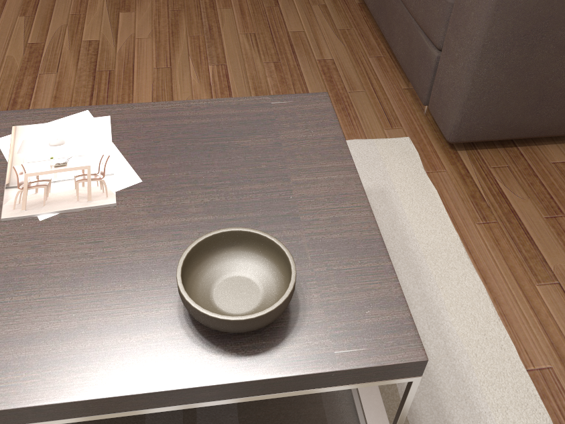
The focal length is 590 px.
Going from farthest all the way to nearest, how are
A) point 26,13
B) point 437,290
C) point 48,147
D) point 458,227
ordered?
point 26,13 > point 458,227 > point 437,290 > point 48,147

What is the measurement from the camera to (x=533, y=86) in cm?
218

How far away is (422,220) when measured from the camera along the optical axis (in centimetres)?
210

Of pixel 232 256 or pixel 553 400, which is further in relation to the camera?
pixel 553 400

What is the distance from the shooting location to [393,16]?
2.77 metres

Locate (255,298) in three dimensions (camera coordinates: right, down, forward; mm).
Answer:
(-52, 164, 1131)

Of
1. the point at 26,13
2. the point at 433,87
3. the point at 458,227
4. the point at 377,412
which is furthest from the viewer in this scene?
the point at 26,13

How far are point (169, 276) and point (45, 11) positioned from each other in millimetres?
2486

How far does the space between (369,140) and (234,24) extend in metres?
1.13

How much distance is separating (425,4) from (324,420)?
175cm

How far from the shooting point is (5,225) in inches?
49.2

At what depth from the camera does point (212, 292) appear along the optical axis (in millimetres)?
1136

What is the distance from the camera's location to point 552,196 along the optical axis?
2.23m

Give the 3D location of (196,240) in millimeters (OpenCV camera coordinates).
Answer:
(-165, 54, 1133)

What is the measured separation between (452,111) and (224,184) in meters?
1.21

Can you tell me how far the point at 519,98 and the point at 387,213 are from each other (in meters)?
0.67

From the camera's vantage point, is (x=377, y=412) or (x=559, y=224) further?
(x=559, y=224)

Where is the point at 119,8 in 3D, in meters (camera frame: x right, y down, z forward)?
(-0.87, -1.09, 3.16)

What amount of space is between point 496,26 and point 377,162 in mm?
635

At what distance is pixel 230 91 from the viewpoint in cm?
264

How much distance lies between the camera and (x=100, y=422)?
1.25 m

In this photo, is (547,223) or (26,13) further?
(26,13)

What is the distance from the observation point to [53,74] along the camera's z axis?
8.78ft
